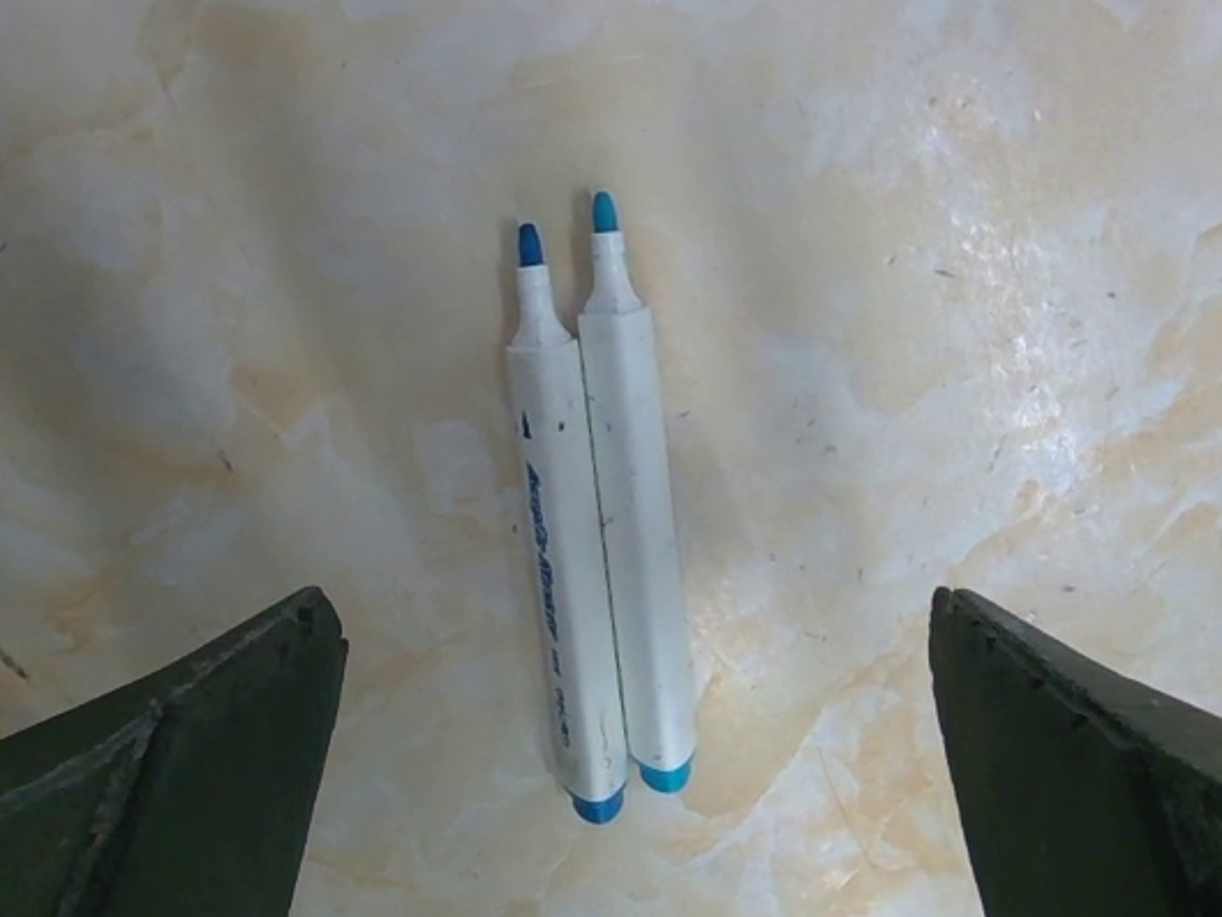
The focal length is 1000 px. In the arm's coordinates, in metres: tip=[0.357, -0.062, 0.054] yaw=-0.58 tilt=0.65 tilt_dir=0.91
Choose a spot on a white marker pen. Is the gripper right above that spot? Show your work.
White marker pen: pixel (548, 373)
Where the gripper would land: (624, 554)
Offset right in the picture ~ -0.013 m
Offset up in the picture ~ 0.033 m
Picture right, in the arm's axes = (cos(yaw), sin(yaw)) = (cos(-0.58), sin(-0.58)) = (0.836, -0.548)
Picture up, in the arm's axes = (-sin(yaw), cos(yaw)) = (0.548, 0.836)
Move = offset right * picture right + offset up * picture up = -0.013 * (0.836, -0.548) + 0.033 * (0.548, 0.836) = (0.007, 0.035) m
Target = tip + move = (0.357, -0.062) + (0.007, 0.035) = (0.364, -0.027) m
Distance to move = sqrt(0.007**2 + 0.035**2) = 0.036 m
Lined up (within 0.02 m)? 0.036 >= 0.02, so no
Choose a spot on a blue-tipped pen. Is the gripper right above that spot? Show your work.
Blue-tipped pen: pixel (527, 232)
Where the gripper would land: (624, 554)
Offset right in the picture ~ -0.016 m
Offset up in the picture ~ 0.056 m
Picture right, in the arm's axes = (cos(yaw), sin(yaw)) = (cos(-0.58), sin(-0.58)) = (0.836, -0.548)
Picture up, in the arm's axes = (-sin(yaw), cos(yaw)) = (0.548, 0.836)
Move = offset right * picture right + offset up * picture up = -0.016 * (0.836, -0.548) + 0.056 * (0.548, 0.836) = (0.017, 0.056) m
Target = tip + move = (0.357, -0.062) + (0.017, 0.056) = (0.374, -0.006) m
Distance to move = sqrt(0.017**2 + 0.056**2) = 0.059 m
Lined up (within 0.02 m)? 0.059 >= 0.02, so no
